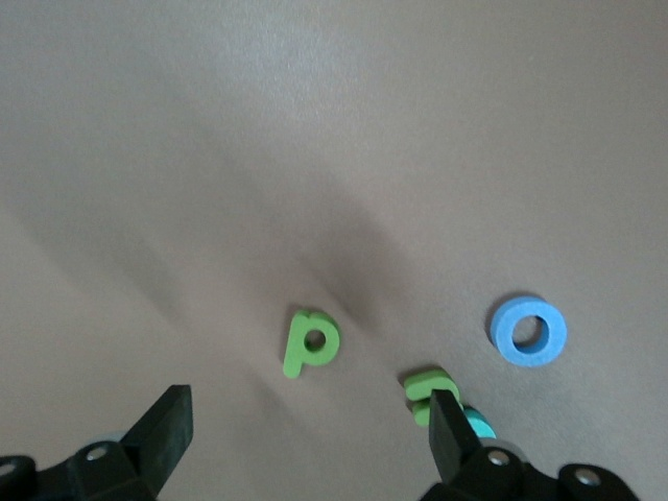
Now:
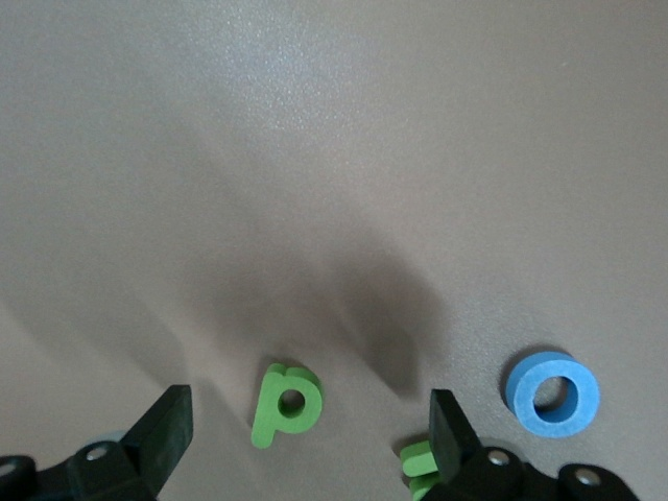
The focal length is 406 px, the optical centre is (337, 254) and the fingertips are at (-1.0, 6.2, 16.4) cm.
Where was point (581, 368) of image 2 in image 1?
[552, 309]
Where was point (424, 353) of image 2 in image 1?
[422, 300]
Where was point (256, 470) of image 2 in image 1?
[287, 397]
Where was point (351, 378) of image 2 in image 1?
[363, 321]
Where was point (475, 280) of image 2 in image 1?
[462, 239]
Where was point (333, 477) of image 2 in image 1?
[350, 403]
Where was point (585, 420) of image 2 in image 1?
[555, 351]
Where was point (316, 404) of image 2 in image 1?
[334, 341]
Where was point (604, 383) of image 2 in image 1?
[571, 321]
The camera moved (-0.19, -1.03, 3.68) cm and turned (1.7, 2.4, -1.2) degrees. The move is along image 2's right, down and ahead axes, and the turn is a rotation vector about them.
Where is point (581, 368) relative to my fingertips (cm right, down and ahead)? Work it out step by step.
Same point in image 1: (552, 309)
Lens distortion: small
With the camera's turn undone = (552, 309) rotated by (-1.7, -2.4, 1.2) degrees = (530, 324)
Disparity in x = 530 − 581 = -51 px
Pixels from centre = 530 − 337 = 193 px
Depth = (focal length × move right − pixels from centre × move ahead) ÷ disparity = (406 × (-0.19) − 193 × 3.68) ÷ (-51) = (-77.14 − 710.24) ÷ (-51) = -787.38 ÷ (-51) = 15.4 cm
Right of the camera ≈ 9.4 cm
Down from the camera ≈ 4.4 cm
Offset = (right, down, depth) − fingertips = (9.4, 4.4, 15.4) − (-1.0, 6.2, 16.4) = (10.4, -1.8, -1.0) cm
If I closed now, would that point be between the fingertips? no
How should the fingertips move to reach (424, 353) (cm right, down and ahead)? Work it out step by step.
Same point in image 1: (422, 300)
Lens distortion: small
With the camera's turn undone = (422, 300) rotated by (-1.7, -2.4, 1.2) degrees = (404, 313)
Disparity in y = 313 − 353 = -40 px
Pixels from centre = 313 − 254 = 59 px
Depth = (focal length × move down − pixels from centre × move ahead) ÷ disparity = (406 × (-1.03) − 59 × 3.68) ÷ (-40) = (-418.18 − 217.12) ÷ (-40) = -635.3 ÷ (-40) = 15.9 cm
Right of the camera = (x − centre x) × depth ÷ focal length = (424 − 337) × 15.9 ÷ 406 = 3.4 cm
Down from the camera = (y − centre y) × depth ÷ focal length = (353 − 254) × 15.9 ÷ 406 = 3.9 cm
Offset = (right, down, depth) − fingertips = (3.4, 3.9, 15.9) − (-1.0, 6.2, 16.4) = (4.4, -2.3, -0.5) cm
If I closed now, would that point be between the fingertips? no
